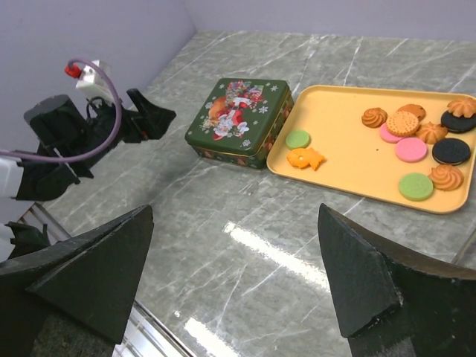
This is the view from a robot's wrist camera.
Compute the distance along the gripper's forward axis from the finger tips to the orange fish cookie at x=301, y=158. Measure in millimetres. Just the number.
275

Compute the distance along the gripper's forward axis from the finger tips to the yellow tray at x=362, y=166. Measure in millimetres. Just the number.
238

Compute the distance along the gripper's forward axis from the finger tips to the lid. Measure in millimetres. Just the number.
370

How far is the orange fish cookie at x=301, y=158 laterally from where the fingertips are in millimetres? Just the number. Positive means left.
-105

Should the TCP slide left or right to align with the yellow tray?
right

